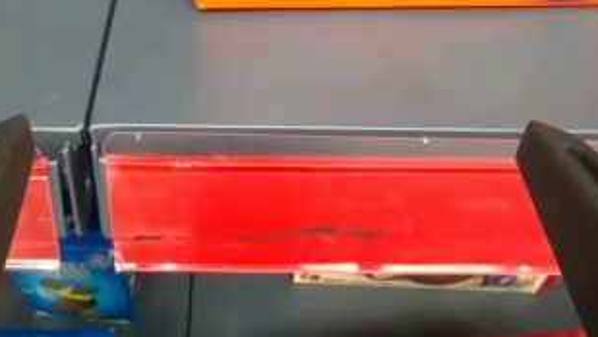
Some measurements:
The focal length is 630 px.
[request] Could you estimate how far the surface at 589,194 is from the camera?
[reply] about 10.5 cm
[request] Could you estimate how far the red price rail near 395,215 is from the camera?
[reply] about 20.9 cm
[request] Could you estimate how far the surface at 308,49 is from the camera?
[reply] about 22.4 cm
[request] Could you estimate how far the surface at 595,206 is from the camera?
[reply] about 10.3 cm
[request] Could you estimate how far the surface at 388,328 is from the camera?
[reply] about 56.6 cm
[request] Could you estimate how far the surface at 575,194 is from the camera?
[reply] about 10.9 cm
